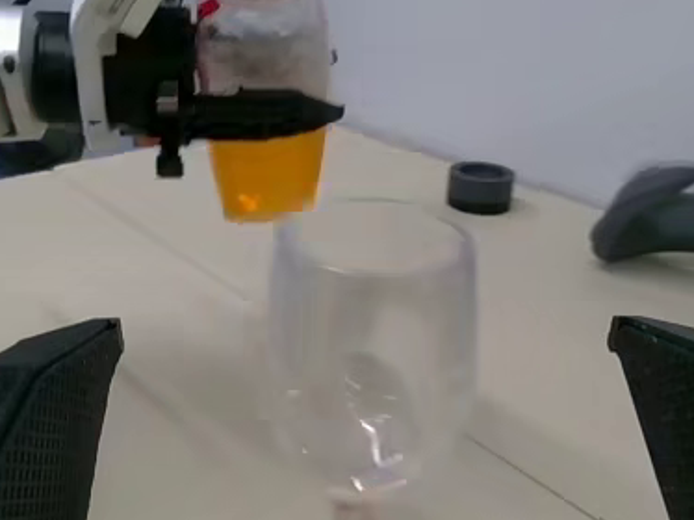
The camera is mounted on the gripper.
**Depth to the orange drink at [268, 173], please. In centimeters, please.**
35.9 cm

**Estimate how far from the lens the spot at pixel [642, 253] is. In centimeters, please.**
58.5 cm

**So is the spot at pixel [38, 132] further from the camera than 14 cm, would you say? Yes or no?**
Yes

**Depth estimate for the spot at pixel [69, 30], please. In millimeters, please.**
310 mm

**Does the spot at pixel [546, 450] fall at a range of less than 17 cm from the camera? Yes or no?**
No

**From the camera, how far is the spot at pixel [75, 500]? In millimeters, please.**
80 mm

